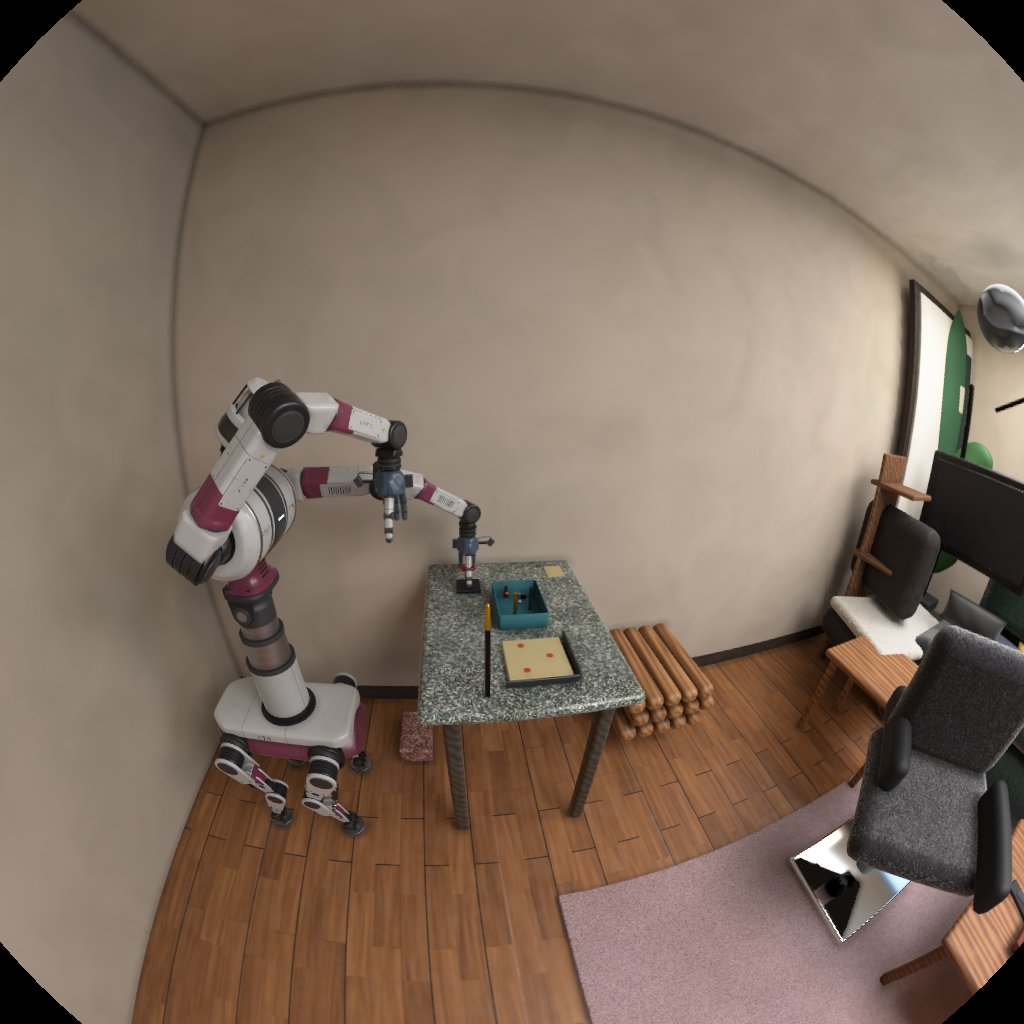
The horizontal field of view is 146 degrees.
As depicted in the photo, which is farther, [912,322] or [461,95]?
[912,322]

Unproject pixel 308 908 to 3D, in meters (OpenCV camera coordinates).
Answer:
(-0.690, 1.344, 0.758)

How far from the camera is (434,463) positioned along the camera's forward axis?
149.9cm

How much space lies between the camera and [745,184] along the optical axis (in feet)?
4.017

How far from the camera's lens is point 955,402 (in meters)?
1.631

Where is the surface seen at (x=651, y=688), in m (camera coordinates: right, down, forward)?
(0.575, 0.728, 1.485)

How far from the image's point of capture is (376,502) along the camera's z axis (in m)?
1.515

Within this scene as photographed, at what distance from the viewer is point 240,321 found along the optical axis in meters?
1.185

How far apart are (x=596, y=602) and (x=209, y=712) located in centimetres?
193.2

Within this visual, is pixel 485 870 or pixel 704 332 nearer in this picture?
pixel 485 870

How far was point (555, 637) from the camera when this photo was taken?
3.879 feet

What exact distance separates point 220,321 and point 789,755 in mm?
3174

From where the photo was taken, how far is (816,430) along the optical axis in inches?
67.13

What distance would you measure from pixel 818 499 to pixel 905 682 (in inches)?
45.26

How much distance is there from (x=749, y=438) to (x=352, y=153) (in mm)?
2113

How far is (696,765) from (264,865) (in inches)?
72.77

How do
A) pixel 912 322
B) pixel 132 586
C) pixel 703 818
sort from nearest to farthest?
pixel 132 586
pixel 703 818
pixel 912 322

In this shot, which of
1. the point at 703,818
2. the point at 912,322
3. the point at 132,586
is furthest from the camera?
the point at 912,322

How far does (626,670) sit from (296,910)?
142.3 centimetres

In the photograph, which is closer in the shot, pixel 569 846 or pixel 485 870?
pixel 485 870

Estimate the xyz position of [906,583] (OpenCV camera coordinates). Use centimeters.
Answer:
(212.8, 38.6, 140.5)

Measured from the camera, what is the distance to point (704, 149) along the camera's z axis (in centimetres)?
115.2

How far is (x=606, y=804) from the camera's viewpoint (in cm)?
130.6
